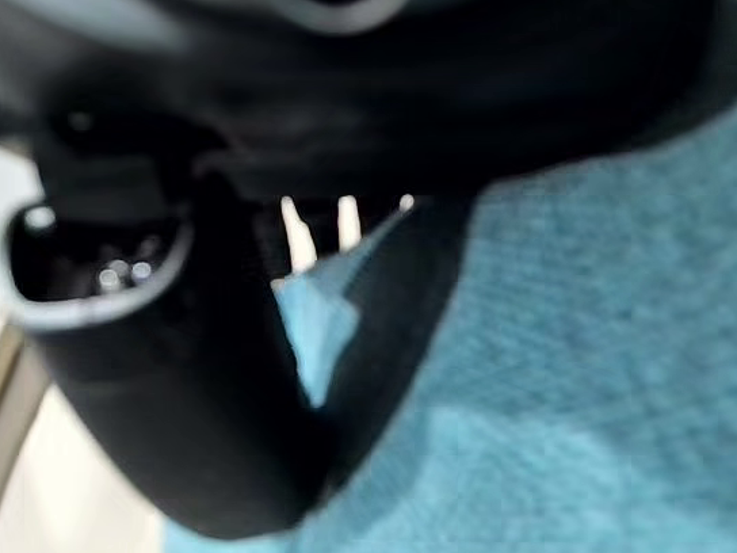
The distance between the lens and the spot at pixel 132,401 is 6.9 cm.
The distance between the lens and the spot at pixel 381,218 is 11.9 cm.
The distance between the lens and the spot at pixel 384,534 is 7.4 cm.
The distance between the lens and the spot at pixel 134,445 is 7.5 cm.
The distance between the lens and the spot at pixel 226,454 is 8.0 cm.
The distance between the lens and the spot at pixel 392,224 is 9.2 cm.
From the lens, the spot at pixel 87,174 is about 5.8 cm away.
